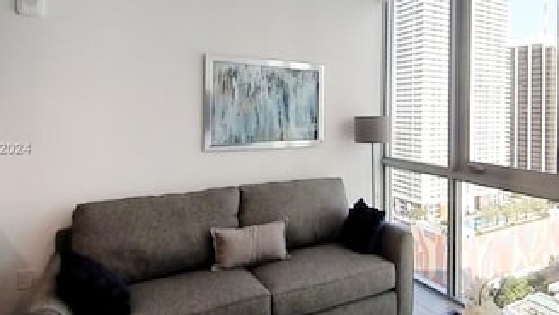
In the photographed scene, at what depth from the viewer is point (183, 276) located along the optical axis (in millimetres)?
2698

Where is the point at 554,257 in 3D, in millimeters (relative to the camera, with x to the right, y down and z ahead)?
(1658, 609, 2342)

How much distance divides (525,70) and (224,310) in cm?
229

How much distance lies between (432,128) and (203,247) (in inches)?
77.0

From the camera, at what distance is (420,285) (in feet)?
11.4

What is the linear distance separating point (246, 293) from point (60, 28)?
6.37 ft

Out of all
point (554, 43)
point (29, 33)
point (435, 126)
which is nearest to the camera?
point (554, 43)

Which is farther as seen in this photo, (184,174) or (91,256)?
(184,174)

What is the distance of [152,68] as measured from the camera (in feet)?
10.1

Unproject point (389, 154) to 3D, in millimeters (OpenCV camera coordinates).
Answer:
(1038, -31, 3864)

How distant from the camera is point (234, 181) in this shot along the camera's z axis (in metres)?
3.34

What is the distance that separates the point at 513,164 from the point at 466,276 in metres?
1.01

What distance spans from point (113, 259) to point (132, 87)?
1100mm

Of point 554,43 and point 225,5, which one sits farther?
point 225,5

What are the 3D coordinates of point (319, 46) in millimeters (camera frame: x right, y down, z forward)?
(360, -922, 3566)

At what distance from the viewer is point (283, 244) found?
2926mm

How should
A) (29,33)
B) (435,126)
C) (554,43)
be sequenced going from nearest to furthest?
(554,43) < (29,33) < (435,126)

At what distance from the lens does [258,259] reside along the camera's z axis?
2831 millimetres

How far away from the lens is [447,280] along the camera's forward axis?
320cm

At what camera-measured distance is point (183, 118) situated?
318 centimetres

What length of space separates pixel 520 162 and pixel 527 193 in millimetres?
209

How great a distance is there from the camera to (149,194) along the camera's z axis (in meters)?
3.09

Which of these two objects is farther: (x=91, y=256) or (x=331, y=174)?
(x=331, y=174)
